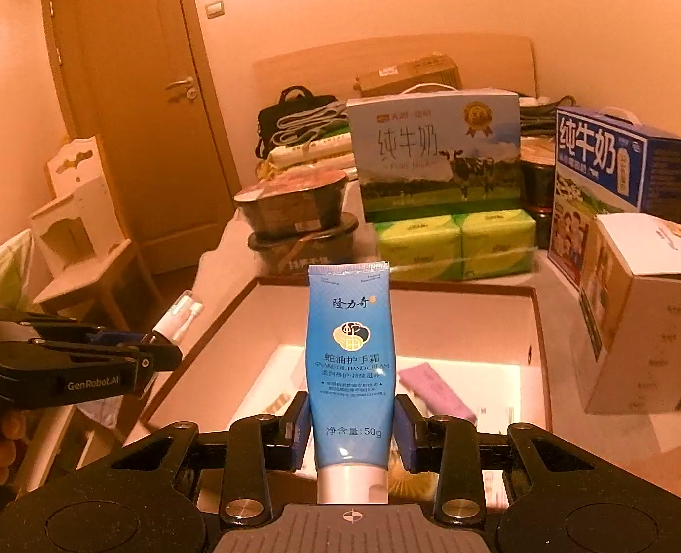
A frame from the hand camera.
Q: The white cap located at (353, 484) and the point at (218, 300): distance?
1: 2451 millimetres
2: 305 millimetres
3: 611 millimetres
4: 1224 millimetres
A: 3
Q: The point at (597, 133) and the point at (470, 485): distance?
1: 294 millimetres
2: 508 millimetres
A: 2
Q: The point at (400, 423) and the point at (603, 74): distance?
1: 1486 millimetres
2: 771 millimetres
A: 1
Q: The point at (297, 478) and the point at (173, 400): distance?
1: 366 millimetres
2: 754 millimetres
3: 178 millimetres
4: 1552 millimetres
A: 3
Q: Tell me which of the white cap located at (353, 484) and the point at (297, 478) sits nearer to the lens.
1: the white cap located at (353, 484)
2: the point at (297, 478)
A: 1
Q: Given the point at (218, 300) and the point at (597, 133), return the one farther from the camera.
1: the point at (597, 133)
2: the point at (218, 300)
A: 2
